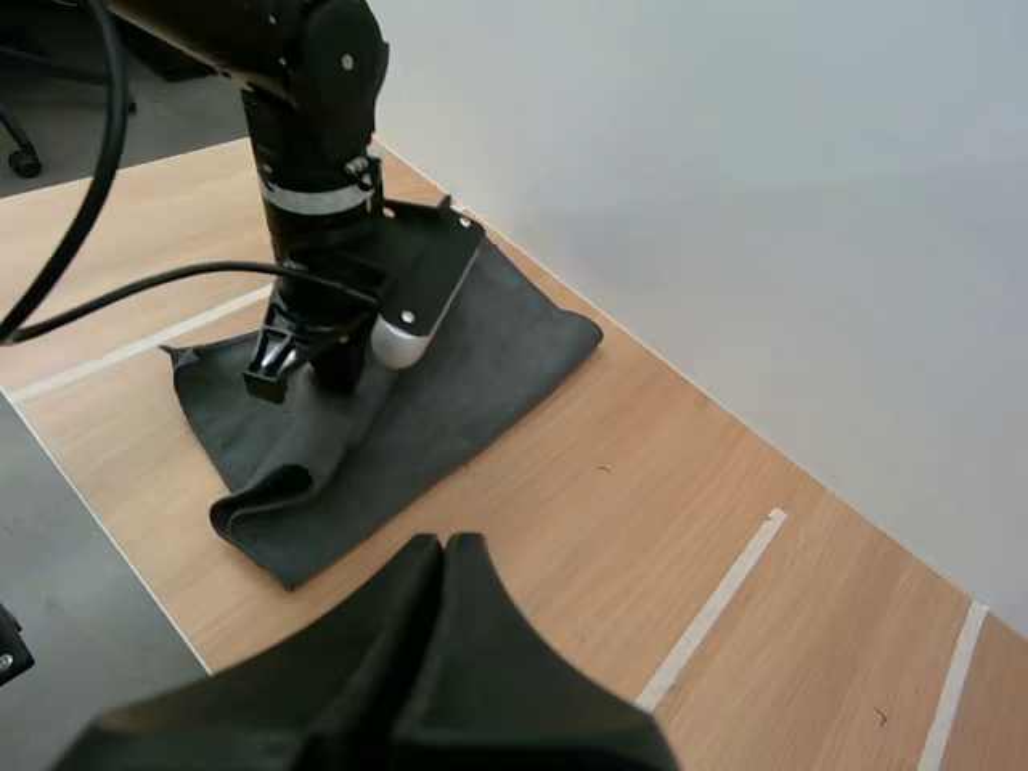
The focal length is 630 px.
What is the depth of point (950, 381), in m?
0.43
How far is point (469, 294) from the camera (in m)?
0.60
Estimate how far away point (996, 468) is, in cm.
44.4
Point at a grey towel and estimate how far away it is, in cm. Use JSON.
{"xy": [318, 466], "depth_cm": 43.0}
